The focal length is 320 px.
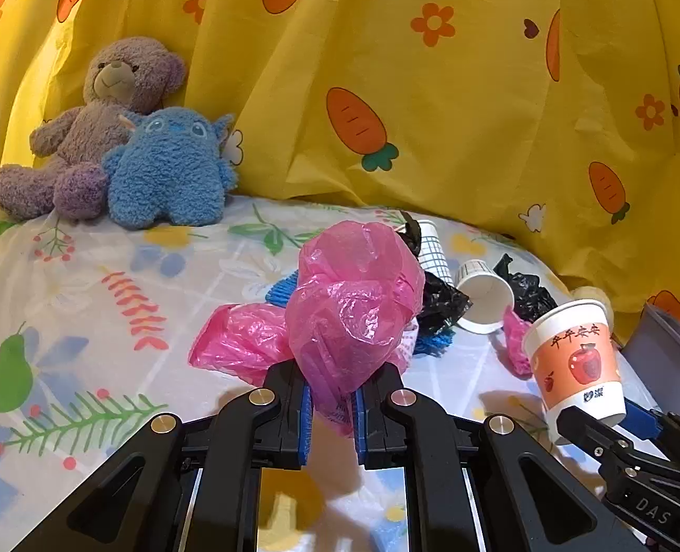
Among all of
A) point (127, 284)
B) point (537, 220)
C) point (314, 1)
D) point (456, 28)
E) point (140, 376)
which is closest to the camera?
point (140, 376)

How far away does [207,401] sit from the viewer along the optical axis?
18.9 cm

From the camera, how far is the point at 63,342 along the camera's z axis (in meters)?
0.179

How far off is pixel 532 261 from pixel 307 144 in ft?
1.414

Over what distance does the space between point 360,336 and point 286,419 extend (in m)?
0.029

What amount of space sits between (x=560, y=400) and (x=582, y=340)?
0.126 feet

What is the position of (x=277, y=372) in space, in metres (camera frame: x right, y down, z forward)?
(-0.018, 0.029, 0.091)

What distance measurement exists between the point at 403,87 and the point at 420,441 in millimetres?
524

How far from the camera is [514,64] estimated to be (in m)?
0.340

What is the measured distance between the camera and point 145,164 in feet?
1.094

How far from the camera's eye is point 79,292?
229 millimetres

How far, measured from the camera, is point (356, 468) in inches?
6.73

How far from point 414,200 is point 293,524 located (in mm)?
509

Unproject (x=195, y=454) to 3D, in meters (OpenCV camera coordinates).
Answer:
(-0.035, 0.045, 0.064)

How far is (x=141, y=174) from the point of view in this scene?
33.1 centimetres

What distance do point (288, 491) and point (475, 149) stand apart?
0.497m

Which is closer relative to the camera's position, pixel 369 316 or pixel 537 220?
pixel 369 316

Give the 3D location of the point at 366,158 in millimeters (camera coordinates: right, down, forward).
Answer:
(47, -204, 526)

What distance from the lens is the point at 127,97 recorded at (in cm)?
37.8

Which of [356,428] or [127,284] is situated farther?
[127,284]

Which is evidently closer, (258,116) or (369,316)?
(369,316)

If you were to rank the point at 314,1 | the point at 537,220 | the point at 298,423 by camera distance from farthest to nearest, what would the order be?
1. the point at 537,220
2. the point at 314,1
3. the point at 298,423

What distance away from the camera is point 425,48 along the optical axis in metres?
0.408
